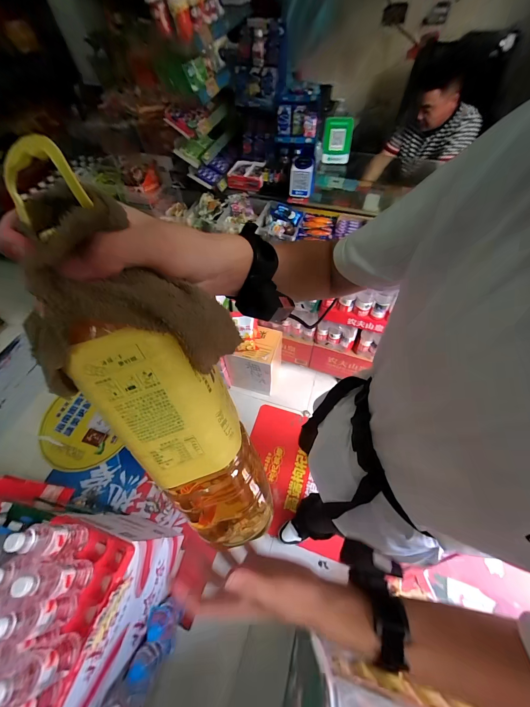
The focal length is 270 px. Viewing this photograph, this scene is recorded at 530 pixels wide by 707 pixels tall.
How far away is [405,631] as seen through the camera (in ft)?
0.869

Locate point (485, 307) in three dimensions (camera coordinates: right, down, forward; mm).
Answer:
(166, -34, 202)

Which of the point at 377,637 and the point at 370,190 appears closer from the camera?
the point at 377,637

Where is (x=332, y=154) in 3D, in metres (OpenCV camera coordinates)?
(0.299, -0.880, 1.183)

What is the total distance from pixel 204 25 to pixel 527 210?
3.976 feet

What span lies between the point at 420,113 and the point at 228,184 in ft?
3.031

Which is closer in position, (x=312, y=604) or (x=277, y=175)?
(x=312, y=604)

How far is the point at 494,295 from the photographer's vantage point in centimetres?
19.5

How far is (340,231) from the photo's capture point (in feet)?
3.385

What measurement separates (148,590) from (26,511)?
476 mm

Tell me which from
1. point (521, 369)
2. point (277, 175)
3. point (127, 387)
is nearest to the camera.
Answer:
point (127, 387)

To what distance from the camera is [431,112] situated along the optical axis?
119.7cm

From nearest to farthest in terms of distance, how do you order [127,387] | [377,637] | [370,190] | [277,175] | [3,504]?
[127,387]
[377,637]
[3,504]
[277,175]
[370,190]

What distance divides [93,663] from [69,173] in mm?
1095

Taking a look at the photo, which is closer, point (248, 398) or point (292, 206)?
point (292, 206)

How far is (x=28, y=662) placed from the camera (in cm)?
52.9

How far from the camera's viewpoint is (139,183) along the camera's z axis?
1198mm

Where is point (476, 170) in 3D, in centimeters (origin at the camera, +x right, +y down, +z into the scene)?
(16.0, -13.9, 20.3)

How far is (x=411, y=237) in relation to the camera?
0.260 m

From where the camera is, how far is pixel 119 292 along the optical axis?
0.142 metres

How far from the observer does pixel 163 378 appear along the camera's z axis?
0.167 m

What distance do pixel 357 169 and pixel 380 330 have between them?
80.3cm

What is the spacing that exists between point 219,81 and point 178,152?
0.268 metres
